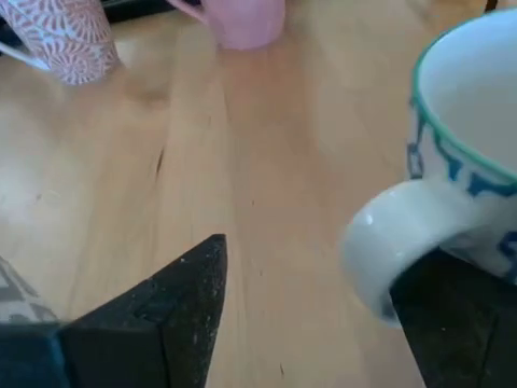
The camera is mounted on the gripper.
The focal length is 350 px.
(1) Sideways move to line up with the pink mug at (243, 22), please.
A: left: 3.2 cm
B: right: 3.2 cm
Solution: A
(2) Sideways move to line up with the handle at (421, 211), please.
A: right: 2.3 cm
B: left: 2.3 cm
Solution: A
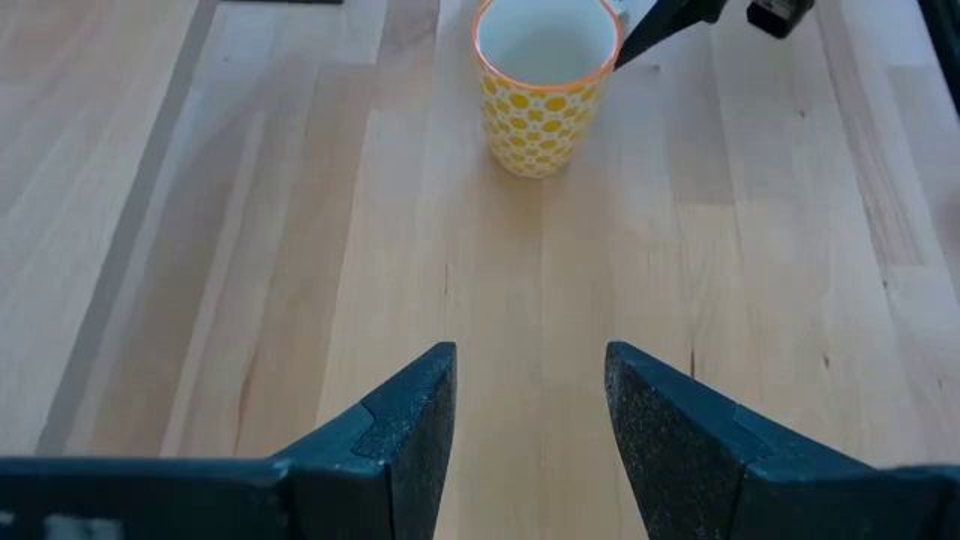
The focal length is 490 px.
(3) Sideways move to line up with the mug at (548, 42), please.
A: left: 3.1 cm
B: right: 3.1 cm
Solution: B
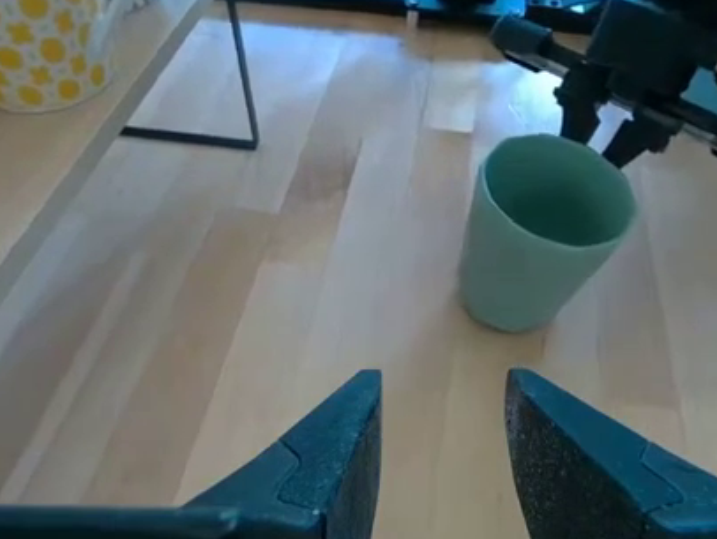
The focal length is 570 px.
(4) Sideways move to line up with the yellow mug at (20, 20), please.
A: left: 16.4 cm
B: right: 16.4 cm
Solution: A
